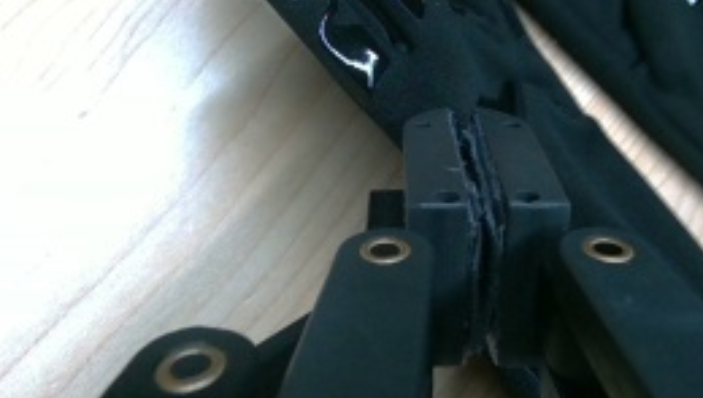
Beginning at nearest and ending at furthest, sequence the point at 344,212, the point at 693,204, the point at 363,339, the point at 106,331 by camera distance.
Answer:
the point at 363,339, the point at 106,331, the point at 344,212, the point at 693,204

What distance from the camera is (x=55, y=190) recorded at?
13.4 cm

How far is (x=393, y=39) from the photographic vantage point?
148 mm

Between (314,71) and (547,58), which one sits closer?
(314,71)

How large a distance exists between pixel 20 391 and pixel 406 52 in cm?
10.9

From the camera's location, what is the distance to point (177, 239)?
0.447ft

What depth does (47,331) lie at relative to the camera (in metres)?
0.124

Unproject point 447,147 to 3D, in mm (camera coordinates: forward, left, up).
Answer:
(98, -16, 9)

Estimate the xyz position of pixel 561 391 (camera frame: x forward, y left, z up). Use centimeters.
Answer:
(7.6, -2.8, -2.5)

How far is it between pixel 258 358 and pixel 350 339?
0.033 ft

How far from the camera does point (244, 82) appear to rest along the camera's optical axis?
15.6 centimetres

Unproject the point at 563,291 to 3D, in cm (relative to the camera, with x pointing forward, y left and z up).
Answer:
(7.2, -2.7, -1.2)

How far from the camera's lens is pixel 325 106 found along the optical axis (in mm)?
159

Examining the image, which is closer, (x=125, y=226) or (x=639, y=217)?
(x=125, y=226)

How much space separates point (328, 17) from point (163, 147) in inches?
1.96

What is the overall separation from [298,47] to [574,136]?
86 millimetres

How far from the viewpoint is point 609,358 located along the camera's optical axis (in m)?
0.059

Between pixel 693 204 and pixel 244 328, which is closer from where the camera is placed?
pixel 244 328

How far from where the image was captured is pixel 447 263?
0.280 ft

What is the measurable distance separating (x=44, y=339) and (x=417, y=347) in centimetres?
9.2

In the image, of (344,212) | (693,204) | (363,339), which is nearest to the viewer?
(363,339)

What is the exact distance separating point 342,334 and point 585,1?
17.4 centimetres

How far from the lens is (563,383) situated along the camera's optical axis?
76 millimetres
